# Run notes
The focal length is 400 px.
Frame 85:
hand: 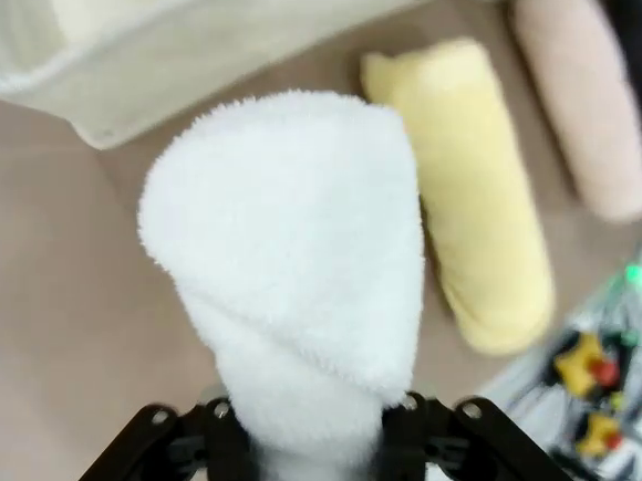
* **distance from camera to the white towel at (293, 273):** 86mm
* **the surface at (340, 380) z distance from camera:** 94mm
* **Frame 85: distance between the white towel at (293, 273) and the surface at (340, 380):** 30mm
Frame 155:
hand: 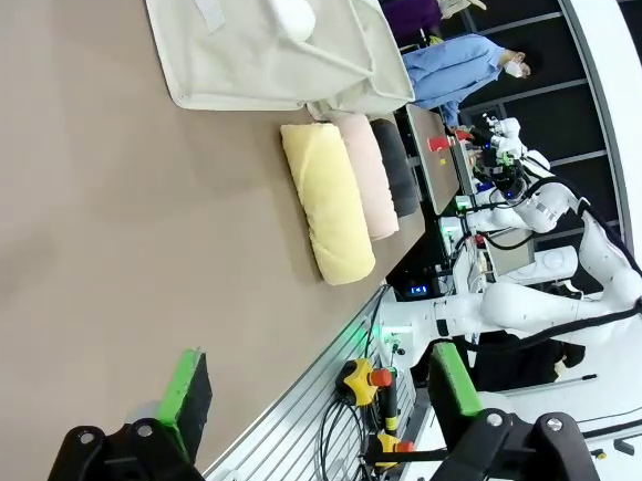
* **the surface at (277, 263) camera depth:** 468mm
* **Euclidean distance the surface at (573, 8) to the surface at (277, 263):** 4453mm
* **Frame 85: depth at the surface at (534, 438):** 569mm
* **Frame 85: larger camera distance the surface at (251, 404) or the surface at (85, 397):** the surface at (85, 397)
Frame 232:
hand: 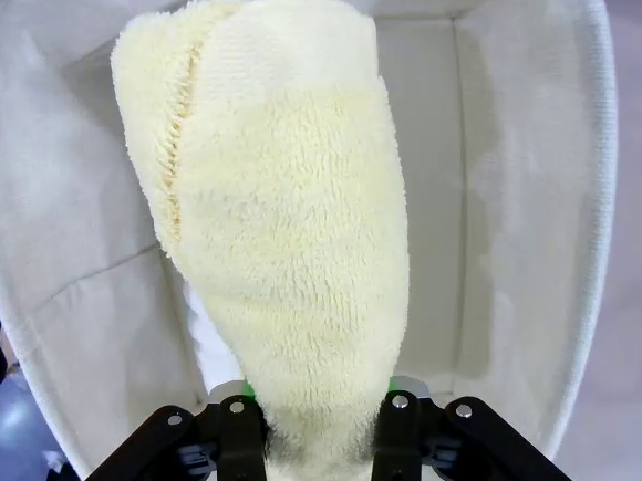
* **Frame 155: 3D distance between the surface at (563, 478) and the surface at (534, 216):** 1188mm
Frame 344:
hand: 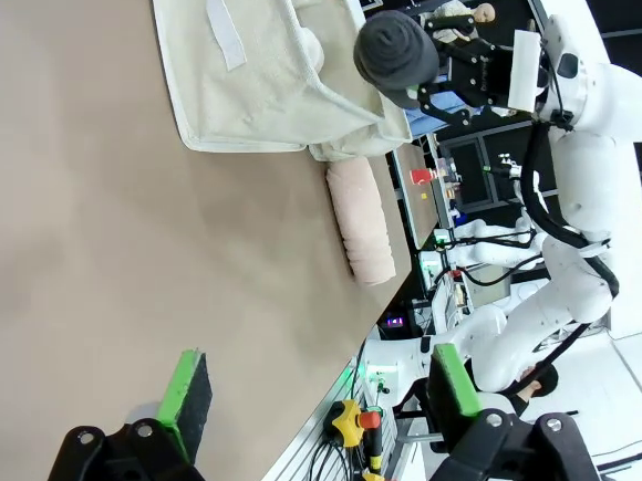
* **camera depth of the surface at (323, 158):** 649mm
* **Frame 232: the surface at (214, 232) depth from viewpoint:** 92mm
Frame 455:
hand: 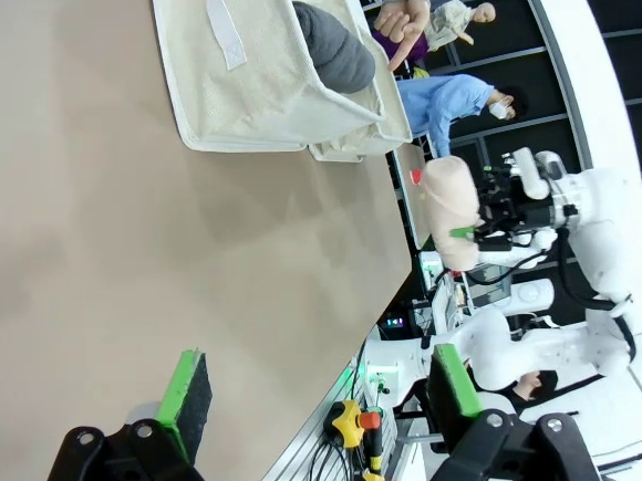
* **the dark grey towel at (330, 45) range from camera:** 383mm
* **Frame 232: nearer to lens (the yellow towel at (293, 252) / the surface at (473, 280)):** the yellow towel at (293, 252)
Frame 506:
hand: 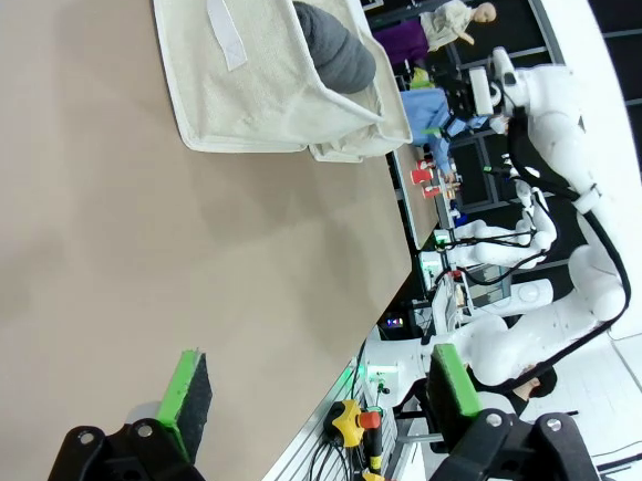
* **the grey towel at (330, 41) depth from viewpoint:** 381mm
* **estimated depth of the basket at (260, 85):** 313mm
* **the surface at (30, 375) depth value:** 175mm
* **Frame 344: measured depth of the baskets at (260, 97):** 318mm
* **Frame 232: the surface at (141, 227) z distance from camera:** 222mm
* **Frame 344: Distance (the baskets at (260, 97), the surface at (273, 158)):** 191mm
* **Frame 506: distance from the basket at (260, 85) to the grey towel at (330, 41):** 120mm
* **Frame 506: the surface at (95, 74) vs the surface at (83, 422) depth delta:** 59mm
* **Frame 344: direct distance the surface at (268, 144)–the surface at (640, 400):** 3495mm
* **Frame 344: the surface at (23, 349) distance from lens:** 176mm
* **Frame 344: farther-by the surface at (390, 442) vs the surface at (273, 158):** 600mm
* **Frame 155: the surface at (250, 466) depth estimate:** 539mm
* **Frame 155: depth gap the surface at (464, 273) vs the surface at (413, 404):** 1063mm
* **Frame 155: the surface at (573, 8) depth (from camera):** 3065mm
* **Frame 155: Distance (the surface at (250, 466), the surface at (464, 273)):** 1974mm
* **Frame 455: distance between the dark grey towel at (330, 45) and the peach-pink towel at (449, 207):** 318mm
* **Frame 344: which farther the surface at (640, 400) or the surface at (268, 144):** the surface at (640, 400)
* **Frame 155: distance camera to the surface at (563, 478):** 70mm
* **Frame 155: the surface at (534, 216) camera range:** 1095mm
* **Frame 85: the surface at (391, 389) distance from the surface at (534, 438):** 661mm
